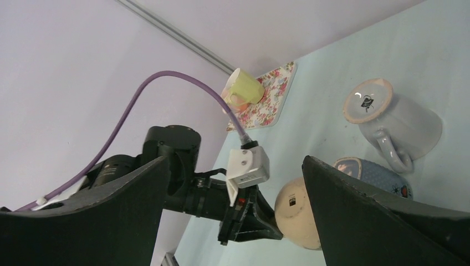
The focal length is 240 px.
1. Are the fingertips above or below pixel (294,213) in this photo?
above
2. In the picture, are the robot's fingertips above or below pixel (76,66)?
below
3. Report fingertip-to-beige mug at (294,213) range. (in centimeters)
20.4cm
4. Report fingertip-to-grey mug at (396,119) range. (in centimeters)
23.4cm
